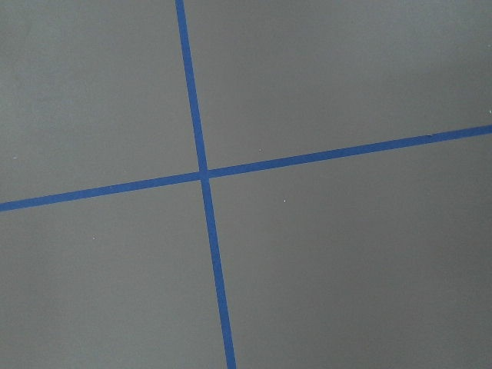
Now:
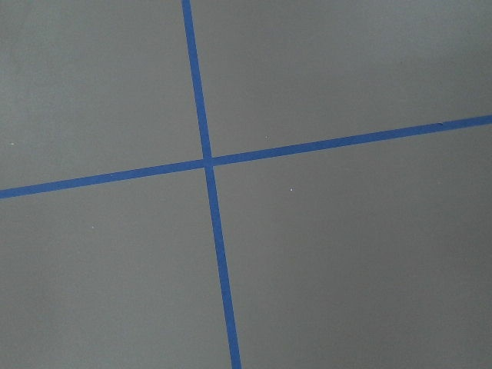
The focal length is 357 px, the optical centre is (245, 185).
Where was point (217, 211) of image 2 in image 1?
[213, 221]
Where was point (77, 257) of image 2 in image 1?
[78, 267]
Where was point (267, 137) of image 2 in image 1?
[260, 150]
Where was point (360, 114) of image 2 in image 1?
[351, 127]
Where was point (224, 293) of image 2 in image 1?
[220, 301]
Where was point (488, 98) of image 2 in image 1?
[475, 111]
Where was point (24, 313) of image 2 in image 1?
[28, 320]
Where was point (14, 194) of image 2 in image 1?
[17, 207]
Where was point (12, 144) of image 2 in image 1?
[15, 158]
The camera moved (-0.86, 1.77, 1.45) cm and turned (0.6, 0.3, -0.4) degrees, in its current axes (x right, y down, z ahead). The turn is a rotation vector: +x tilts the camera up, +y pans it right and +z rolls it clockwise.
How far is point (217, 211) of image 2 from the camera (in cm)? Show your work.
Same point in image 1: (213, 221)
Lens distortion: small
With the camera's turn undone = (213, 221) rotated by (-0.6, -0.3, 0.4) degrees = (211, 225)
Shift in y = 225 - 211 = 14 px
Pixels from centre = 225 - 185 = 40 px
Depth = (focal length * move down - pixels from centre * move ahead) / shift = (357 * 1.77 - 40 * 1.45) / 14 = (631.89 - 58) / 14 = 573.89 / 14 = 41.0 cm
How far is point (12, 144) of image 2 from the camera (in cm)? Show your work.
Same point in image 1: (15, 158)
Lens distortion: small
With the camera's turn undone = (15, 158) rotated by (-0.6, -0.3, 0.4) degrees = (13, 160)
Shift in y = 160 - 144 = 16 px
Pixels from centre = 160 - 185 = -25 px
Depth = (focal length * move down - pixels from centre * move ahead) / shift = (357 * 1.77 - (-25) * 1.45) / 16 = (631.89 - (-36.25)) / 16 = 668.14 / 16 = 41.8 cm
